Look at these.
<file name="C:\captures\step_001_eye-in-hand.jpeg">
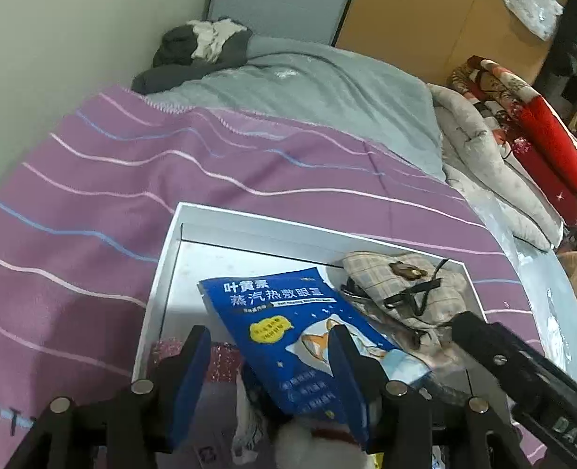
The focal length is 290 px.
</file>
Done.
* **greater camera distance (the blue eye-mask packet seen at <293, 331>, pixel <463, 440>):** The blue eye-mask packet seen at <293, 331>.
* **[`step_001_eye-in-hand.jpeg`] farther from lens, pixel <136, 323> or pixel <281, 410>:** Pixel <136, 323>.
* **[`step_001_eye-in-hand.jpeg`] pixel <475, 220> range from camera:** 33.5 centimetres.
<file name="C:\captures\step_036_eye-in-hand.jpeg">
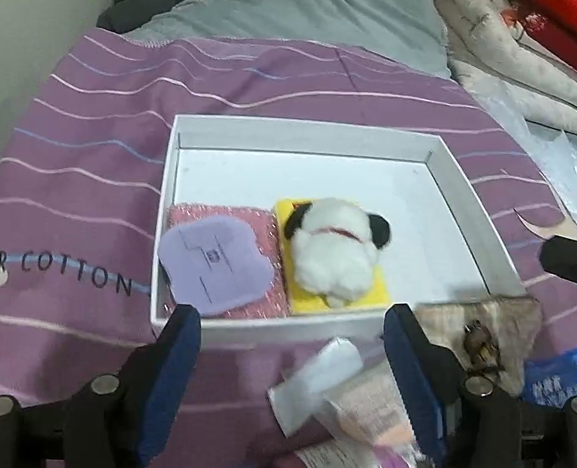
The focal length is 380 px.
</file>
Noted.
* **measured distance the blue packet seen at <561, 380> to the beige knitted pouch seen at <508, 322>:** 8.0 centimetres.
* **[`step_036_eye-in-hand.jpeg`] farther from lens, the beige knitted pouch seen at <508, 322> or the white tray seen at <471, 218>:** The white tray.
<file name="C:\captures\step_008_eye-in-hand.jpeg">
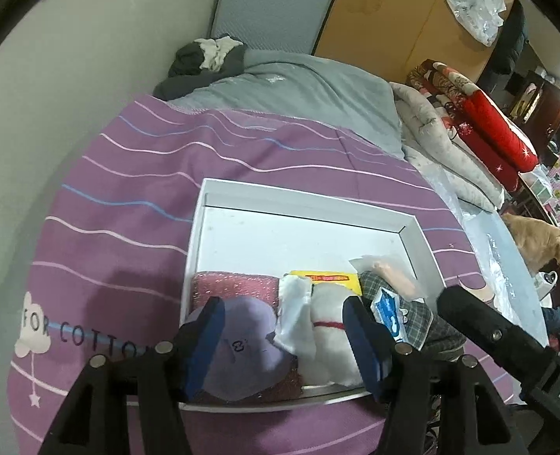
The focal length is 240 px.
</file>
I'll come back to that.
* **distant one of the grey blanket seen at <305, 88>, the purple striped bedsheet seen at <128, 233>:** The grey blanket.
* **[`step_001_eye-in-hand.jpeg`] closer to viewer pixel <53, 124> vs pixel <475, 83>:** Pixel <53, 124>.
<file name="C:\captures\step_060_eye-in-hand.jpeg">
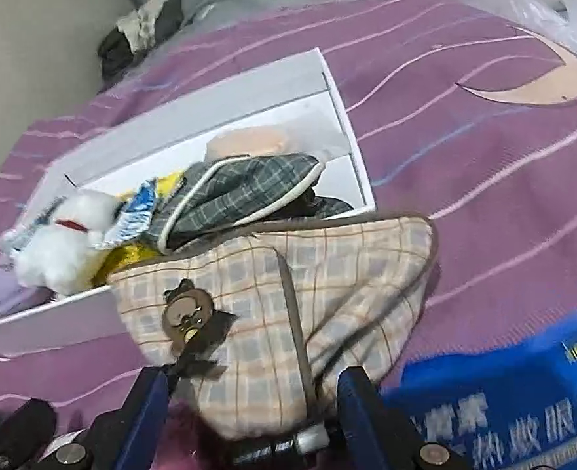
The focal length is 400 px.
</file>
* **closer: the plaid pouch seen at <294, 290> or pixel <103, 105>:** The plaid pouch seen at <294, 290>.
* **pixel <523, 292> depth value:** 13.0 centimetres.
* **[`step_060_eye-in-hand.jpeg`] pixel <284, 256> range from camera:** 13.3 centimetres.
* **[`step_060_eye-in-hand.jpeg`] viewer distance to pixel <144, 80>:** 39.6 centimetres.
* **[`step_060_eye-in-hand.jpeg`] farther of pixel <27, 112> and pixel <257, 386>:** Pixel <27, 112>.
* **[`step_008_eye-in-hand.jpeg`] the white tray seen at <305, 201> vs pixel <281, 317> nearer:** Pixel <281, 317>.
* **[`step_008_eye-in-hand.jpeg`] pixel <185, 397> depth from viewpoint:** 5.8 centimetres.
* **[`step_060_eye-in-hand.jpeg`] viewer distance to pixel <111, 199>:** 22.6 centimetres.
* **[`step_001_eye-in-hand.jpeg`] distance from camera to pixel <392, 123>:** 59.0 centimetres.
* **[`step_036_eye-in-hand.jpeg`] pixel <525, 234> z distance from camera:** 32.7 centimetres.
